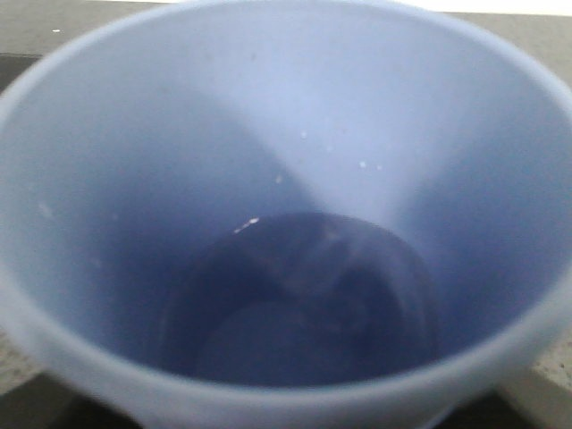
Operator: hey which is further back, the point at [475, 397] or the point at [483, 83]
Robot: The point at [483, 83]
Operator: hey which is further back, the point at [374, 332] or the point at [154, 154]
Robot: The point at [374, 332]
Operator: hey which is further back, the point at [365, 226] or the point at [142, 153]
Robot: The point at [365, 226]
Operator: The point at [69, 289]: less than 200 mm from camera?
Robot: Yes
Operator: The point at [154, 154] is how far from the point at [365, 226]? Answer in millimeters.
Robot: 62 mm
